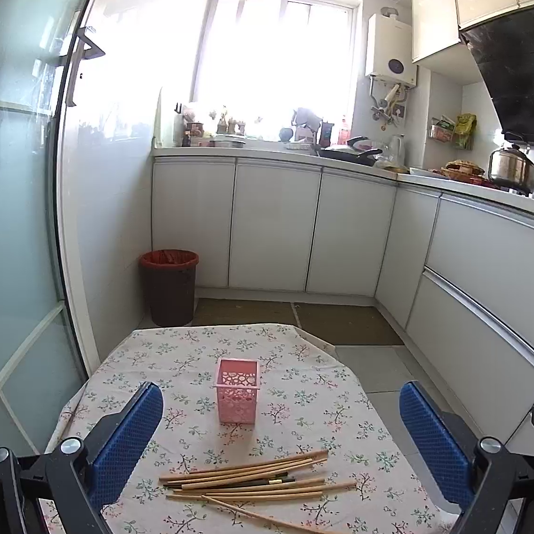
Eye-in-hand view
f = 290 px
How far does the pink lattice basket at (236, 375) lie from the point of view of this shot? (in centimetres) About 51.8 cm
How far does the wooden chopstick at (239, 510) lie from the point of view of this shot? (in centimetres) About 33.7 cm
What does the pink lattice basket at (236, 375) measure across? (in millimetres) About 69 mm
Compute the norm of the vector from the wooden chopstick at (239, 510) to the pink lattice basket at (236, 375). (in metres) About 0.245 m
